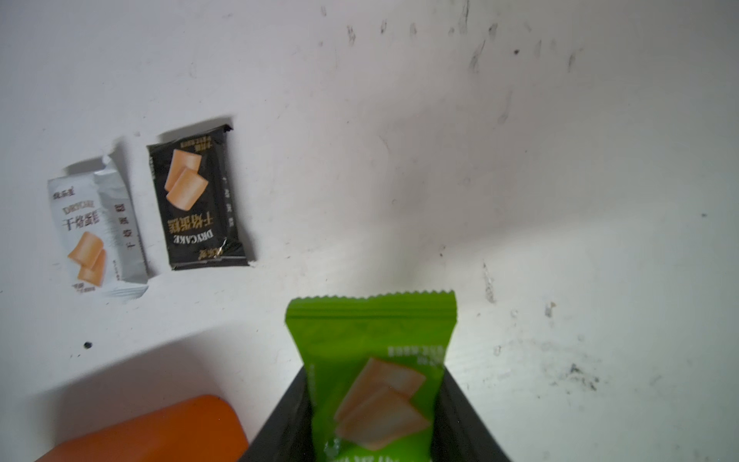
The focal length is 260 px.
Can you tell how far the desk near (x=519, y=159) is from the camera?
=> The z-distance from the camera to the desk near (x=519, y=159) is 133 mm.
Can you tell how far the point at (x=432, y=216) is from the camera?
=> The z-distance from the camera to the point at (x=432, y=216) is 142 mm.
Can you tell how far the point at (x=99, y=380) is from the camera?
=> The z-distance from the camera to the point at (x=99, y=380) is 194 mm.
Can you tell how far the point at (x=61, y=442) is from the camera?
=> The z-distance from the camera to the point at (x=61, y=442) is 205 mm.
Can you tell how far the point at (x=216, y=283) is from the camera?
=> The z-distance from the camera to the point at (x=216, y=283) is 169 mm.
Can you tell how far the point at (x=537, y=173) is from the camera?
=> The z-distance from the camera to the point at (x=537, y=173) is 132 mm.
